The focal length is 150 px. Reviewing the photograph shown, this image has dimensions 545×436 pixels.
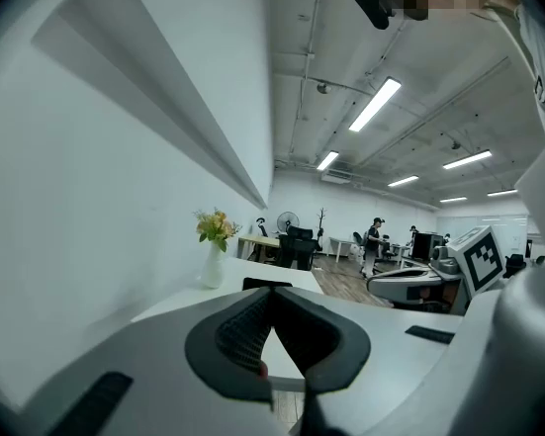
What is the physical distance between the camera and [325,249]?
4720 millimetres

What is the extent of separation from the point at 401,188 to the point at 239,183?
569.5 cm

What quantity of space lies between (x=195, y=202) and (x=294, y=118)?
263.2 centimetres

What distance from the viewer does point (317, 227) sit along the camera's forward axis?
478.0 centimetres

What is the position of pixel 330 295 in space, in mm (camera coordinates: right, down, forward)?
(923, 1218, 2133)

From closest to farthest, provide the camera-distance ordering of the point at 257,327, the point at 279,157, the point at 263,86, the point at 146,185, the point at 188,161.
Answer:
the point at 257,327 → the point at 146,185 → the point at 188,161 → the point at 263,86 → the point at 279,157

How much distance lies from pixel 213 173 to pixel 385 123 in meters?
3.28

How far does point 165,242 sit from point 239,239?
60.43 inches

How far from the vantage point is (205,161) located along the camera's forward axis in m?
0.84

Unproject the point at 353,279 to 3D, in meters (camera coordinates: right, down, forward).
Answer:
(1.752, 1.327, 2.891)

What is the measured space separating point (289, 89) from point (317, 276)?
3404 millimetres

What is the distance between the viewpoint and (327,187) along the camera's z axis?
4835mm

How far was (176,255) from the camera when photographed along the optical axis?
691mm

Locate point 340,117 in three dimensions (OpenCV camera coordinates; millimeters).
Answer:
(1307, -1905, 2371)

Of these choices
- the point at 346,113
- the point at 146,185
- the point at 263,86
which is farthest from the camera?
the point at 346,113

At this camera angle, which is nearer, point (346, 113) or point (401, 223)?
point (346, 113)

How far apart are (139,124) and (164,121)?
0.13 metres

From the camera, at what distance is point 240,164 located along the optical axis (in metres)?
1.14

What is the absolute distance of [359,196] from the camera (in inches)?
185.42

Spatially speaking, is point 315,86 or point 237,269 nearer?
point 237,269

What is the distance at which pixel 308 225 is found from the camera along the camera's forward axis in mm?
4810

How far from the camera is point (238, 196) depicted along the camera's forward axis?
68.75 inches

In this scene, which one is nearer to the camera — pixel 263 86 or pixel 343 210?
pixel 263 86
